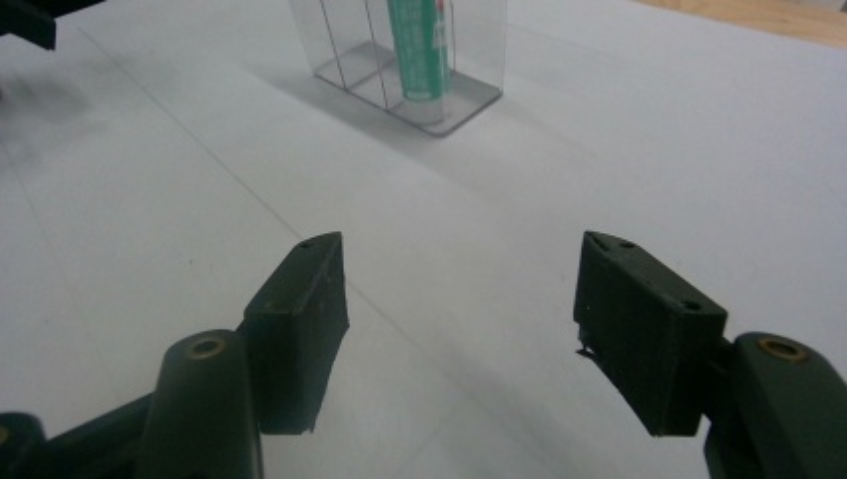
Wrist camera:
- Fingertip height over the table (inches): 2.3
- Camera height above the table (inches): 5.9
